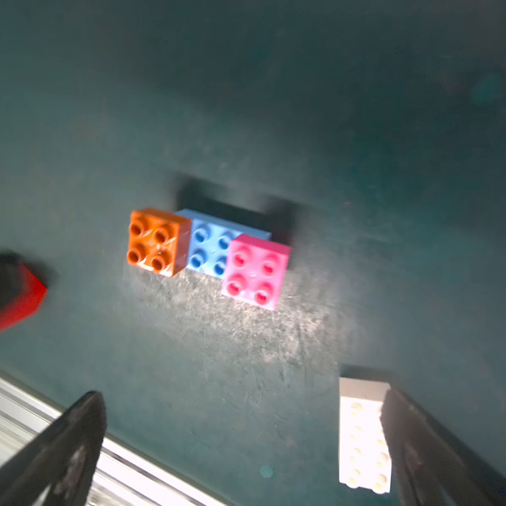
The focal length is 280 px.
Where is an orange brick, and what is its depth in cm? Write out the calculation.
Location: (158, 229)
Edge pixels: (129, 238), (188, 246)
Size in pixels = √((188 − 129)² + (246 − 238)²) = 60 px
Real size ≈ 3.6 cm
Distance from the camera = focal length × real size / size in pixels = 280 × 3.6 / 60 = 16.8 cm
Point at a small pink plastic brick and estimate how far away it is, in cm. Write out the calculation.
Location: (257, 257)
Edge pixels: (227, 265), (283, 279)
Size in pixels = √((283 − 227)² + (279 − 265)²) = 58 px
Real size ≈ 3.2 cm
Distance from the camera = focal length × real size / size in pixels = 280 × 3.2 / 58 = 15.4 cm
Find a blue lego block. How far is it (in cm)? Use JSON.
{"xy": [214, 232], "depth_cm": 17.7}
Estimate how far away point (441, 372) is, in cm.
17.9
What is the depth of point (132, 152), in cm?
20.5
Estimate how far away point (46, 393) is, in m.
0.290
